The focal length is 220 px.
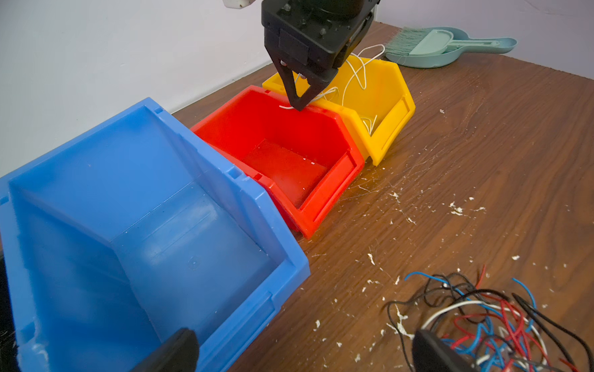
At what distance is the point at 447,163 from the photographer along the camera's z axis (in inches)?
11.90

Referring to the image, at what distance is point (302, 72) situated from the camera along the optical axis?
19.6 cm

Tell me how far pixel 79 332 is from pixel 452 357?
206 mm

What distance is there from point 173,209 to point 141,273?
3.25 inches

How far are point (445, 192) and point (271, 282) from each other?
0.774 ft

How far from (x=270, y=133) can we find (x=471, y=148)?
29.0 cm

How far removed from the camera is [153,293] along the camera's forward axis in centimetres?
23.8

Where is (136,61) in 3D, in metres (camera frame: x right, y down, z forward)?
(-0.288, -0.206, 0.429)

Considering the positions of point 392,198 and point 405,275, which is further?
point 392,198

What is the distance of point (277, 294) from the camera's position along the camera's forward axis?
0.566ft

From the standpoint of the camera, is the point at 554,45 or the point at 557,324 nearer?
the point at 557,324

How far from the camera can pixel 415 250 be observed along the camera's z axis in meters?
0.234

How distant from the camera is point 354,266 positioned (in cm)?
23.1

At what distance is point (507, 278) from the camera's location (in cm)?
20.7

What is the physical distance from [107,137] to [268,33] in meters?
0.199

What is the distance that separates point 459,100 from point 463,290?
0.310m

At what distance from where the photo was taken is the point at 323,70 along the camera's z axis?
0.184 meters

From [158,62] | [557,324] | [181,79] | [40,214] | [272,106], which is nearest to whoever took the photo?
[557,324]

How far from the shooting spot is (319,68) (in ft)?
0.603

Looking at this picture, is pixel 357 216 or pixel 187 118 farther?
pixel 187 118

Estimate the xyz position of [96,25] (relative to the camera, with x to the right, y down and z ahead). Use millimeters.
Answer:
(-310, -231, 377)

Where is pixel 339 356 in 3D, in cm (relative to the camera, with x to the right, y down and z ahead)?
(3.7, 13.9, 18.4)

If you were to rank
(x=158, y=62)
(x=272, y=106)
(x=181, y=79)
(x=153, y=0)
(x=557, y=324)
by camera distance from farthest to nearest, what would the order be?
(x=181, y=79) → (x=158, y=62) → (x=153, y=0) → (x=272, y=106) → (x=557, y=324)
